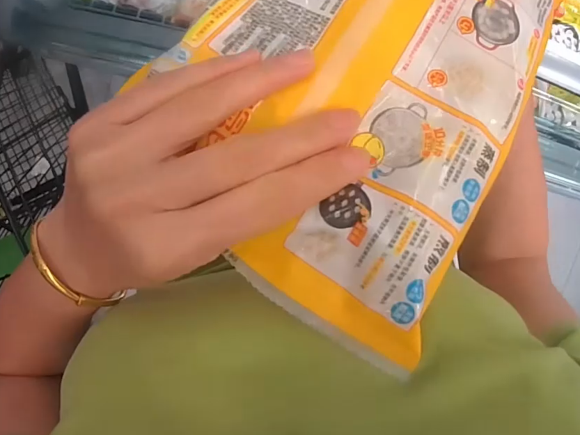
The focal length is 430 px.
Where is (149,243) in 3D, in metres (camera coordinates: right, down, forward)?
(-0.045, 0.009, 0.132)

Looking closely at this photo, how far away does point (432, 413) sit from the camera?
148mm

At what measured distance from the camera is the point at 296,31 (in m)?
0.172

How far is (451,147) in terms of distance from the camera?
163mm

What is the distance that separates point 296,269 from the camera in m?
0.166

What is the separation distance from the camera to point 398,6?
0.171 metres

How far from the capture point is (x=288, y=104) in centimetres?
16.2

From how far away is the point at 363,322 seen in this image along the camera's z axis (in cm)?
16.2

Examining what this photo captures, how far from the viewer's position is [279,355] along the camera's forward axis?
0.162 m

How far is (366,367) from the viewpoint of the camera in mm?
157

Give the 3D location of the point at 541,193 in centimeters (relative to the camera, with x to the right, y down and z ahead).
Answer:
(20.3, -1.3, 30.2)

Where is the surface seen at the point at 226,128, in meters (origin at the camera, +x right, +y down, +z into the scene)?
(-0.025, -0.034, 0.162)
